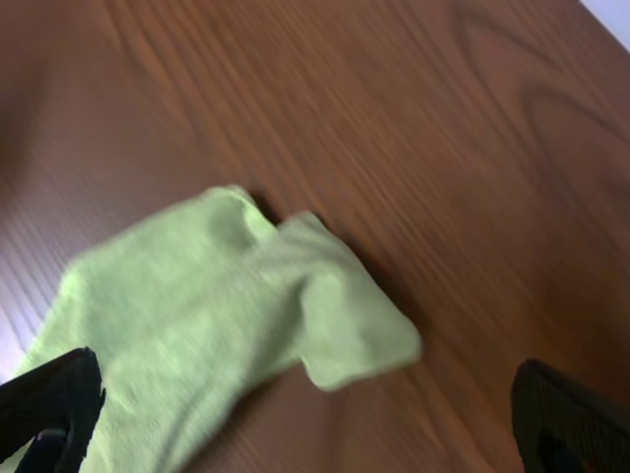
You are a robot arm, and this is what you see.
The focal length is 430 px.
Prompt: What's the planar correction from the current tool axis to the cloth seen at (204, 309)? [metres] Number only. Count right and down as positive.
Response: [-0.051, 0.054]

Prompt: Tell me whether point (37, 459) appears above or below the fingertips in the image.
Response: below

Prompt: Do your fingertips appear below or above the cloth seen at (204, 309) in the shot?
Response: below

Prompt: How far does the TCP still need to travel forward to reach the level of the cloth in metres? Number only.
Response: 0.110

